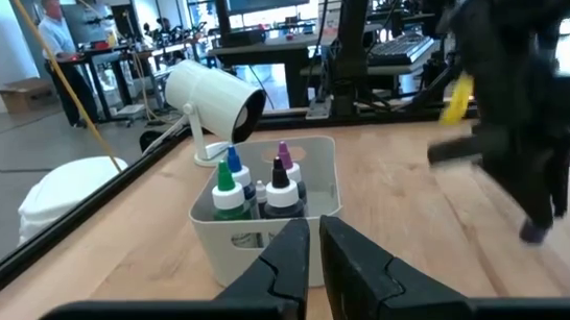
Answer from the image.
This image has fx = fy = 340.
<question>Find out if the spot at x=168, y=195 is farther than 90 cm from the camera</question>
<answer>No</answer>
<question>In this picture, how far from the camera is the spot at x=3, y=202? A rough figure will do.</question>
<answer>Roughly 263 cm</answer>
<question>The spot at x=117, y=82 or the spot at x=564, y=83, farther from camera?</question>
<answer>The spot at x=117, y=82</answer>
